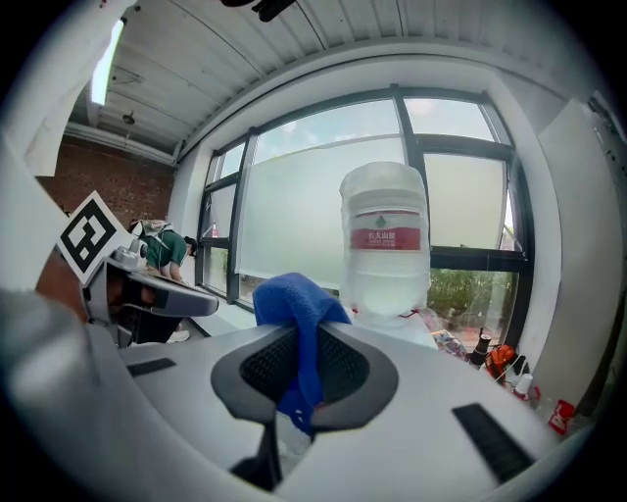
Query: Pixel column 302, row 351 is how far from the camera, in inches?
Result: 3.7 in
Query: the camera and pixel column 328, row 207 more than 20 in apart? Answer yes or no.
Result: yes
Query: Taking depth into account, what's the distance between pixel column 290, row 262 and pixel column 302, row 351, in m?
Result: 1.187 m
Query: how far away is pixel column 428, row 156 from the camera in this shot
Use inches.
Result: 31.6 in
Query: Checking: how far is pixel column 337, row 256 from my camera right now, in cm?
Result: 108.6 cm
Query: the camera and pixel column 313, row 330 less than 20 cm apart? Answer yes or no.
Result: yes
